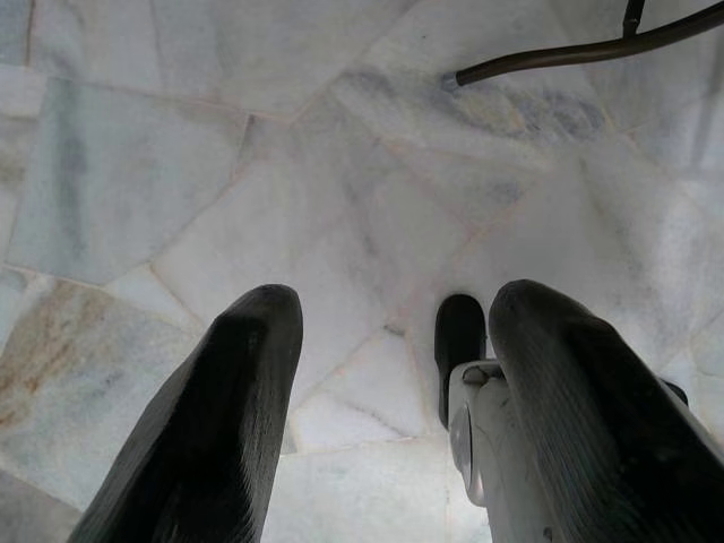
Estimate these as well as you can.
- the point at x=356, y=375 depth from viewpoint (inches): 26.9
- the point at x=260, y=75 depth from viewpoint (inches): 28.4
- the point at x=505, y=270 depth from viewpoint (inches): 26.6
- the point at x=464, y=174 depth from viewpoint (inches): 27.0
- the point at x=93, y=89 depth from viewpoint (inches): 29.5
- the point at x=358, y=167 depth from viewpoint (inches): 27.5
